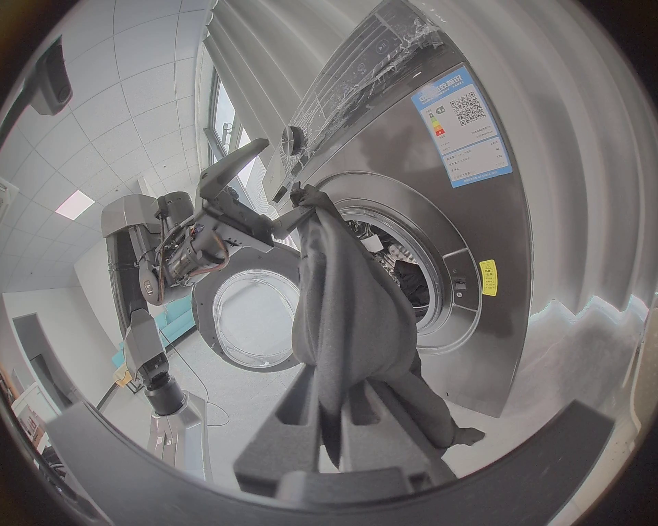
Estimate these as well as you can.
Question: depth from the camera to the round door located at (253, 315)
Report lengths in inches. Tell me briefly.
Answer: Roughly 19.8 in from the viewpoint.

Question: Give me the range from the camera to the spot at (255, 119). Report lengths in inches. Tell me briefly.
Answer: Around 35.5 in.

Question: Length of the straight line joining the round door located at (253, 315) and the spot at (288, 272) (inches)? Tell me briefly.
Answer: Just about 6.8 in.

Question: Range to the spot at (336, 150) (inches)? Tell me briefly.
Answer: The spot at (336, 150) sits about 9.9 in away.

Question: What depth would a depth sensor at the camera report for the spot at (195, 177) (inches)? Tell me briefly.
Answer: 117.1 in, roughly.

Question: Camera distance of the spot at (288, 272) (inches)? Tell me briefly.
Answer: 20.1 in.

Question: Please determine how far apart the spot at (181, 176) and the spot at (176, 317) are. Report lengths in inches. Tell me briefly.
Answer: Estimated: 107.7 in.

